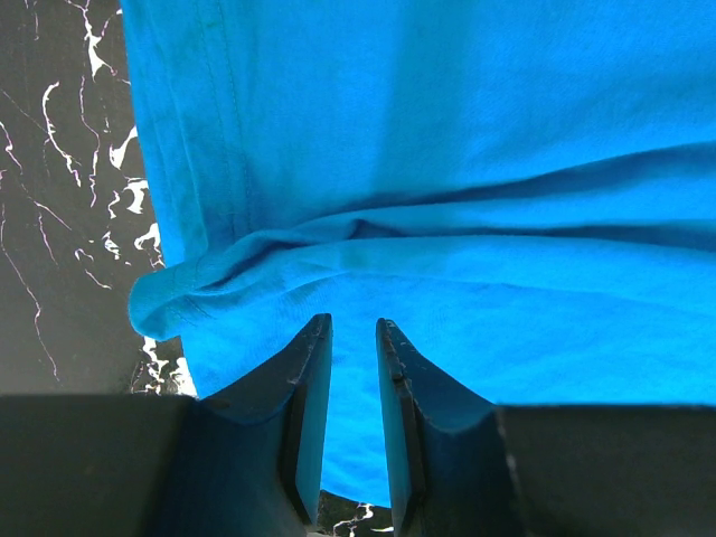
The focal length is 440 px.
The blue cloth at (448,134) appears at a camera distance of 0.141 meters.
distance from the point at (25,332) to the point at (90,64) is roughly 0.158 meters
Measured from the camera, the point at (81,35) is 0.145 meters away.
